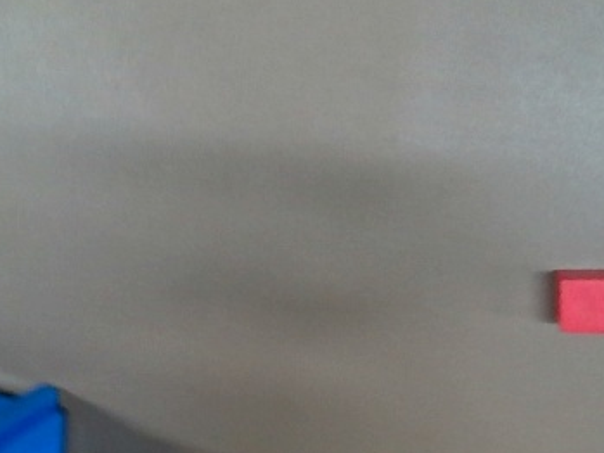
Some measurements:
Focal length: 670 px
**Out of the surface at (146,232) and the surface at (582,106), which one is the farther away?
A) the surface at (146,232)
B) the surface at (582,106)**
A

**For this image, is the surface at (303,149) less than 100 cm away from the camera?
A) No
B) Yes**
B

**What's the straight distance from the surface at (411,47) over to the surface at (115,260)?
A) 73.9 cm
B) 45.7 cm
C) 28.3 cm**
C

**What's the depth of the surface at (411,47) in this frame?
A) 22.6 cm
B) 46.1 cm**
B

**How far is the surface at (191,153) to the surface at (303,149)?
A) 14.8 cm
B) 8.9 cm**
B

**Now find how far the surface at (303,320) is from the surface at (582,106).
A) 44.9 cm
B) 13.4 cm
C) 24.6 cm
D) 7.4 cm**
C

**Depth of the surface at (115,260) from the viewer?
A) 54.4 cm
B) 77.4 cm**
A

**What's the camera depth reading for the surface at (191,153)?
A) 36.7 cm
B) 51.4 cm
C) 26.1 cm**
B

